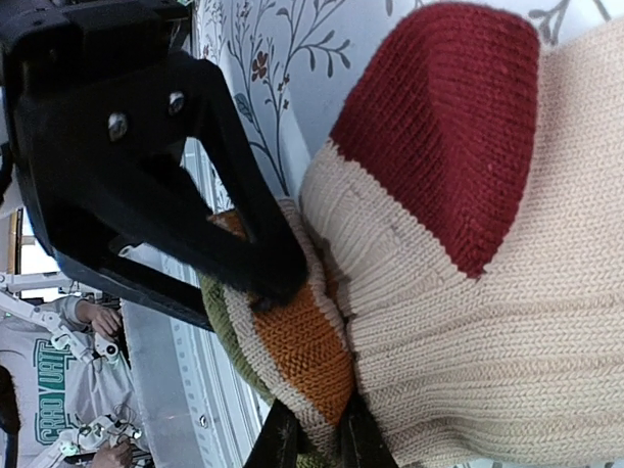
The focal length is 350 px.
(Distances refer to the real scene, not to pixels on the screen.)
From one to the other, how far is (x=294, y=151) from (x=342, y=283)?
2.35 inches

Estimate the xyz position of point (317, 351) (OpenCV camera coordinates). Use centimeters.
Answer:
(0.1, 2.9, 8.3)

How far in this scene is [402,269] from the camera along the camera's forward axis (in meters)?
0.075

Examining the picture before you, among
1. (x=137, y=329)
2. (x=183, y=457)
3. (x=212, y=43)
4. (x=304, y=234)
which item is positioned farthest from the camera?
(x=137, y=329)

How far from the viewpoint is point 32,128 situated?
6.8 cm

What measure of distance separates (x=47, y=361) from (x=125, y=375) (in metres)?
0.219

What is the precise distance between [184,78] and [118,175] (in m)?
0.043

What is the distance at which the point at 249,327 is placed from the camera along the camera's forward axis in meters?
0.086

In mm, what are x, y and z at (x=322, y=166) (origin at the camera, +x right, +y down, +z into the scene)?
(3, -17, 89)

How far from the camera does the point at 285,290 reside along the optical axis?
0.282 feet

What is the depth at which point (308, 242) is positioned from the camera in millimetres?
98

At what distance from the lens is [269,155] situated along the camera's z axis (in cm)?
14.3

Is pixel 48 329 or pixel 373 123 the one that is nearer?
pixel 373 123

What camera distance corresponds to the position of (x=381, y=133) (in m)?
0.071

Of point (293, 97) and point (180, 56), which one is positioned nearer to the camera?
point (180, 56)

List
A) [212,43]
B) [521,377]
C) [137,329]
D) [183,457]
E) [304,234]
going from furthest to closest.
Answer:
[137,329]
[183,457]
[212,43]
[304,234]
[521,377]

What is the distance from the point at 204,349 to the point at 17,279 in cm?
102.1

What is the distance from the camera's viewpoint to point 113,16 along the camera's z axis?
7.6 cm

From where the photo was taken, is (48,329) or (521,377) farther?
(48,329)

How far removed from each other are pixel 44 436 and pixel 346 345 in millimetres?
933

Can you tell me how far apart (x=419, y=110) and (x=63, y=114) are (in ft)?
0.288

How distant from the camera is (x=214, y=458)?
21.2cm

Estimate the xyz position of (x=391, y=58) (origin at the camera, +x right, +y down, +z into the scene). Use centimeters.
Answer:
(1.5, -3.4, 6.1)
